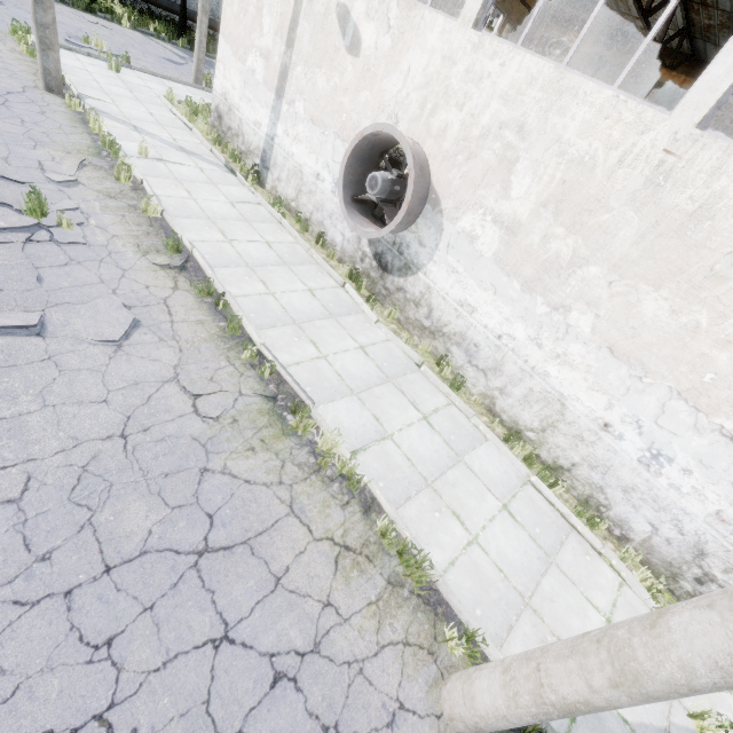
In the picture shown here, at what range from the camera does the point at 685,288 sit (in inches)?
206

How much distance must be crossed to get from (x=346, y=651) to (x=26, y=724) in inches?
102

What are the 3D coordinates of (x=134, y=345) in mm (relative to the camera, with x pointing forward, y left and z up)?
(5512, 3488, 319)

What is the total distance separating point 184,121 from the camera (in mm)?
13000

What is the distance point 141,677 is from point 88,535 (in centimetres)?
140

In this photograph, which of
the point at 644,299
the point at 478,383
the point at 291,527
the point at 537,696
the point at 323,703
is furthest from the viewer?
the point at 478,383

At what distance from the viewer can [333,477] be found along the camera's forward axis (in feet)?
17.0

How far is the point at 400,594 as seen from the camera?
14.6 ft

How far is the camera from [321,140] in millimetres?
9570

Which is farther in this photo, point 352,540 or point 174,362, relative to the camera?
point 174,362

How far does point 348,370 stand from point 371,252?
3669mm

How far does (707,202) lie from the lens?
16.1ft

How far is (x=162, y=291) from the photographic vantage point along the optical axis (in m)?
6.57

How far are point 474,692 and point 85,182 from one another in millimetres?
11102

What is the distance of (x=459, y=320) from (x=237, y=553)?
598cm

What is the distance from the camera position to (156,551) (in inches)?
150

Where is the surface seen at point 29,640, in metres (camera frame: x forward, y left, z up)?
(3.03, 2.78, -2.26)

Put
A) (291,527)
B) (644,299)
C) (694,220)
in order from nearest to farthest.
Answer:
(291,527)
(694,220)
(644,299)

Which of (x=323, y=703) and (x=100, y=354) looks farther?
(x=100, y=354)

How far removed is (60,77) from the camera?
10.5m

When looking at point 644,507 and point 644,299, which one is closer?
point 644,299

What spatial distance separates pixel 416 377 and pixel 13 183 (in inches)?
343

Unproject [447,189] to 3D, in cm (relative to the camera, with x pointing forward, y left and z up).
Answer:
(744, -164, 359)
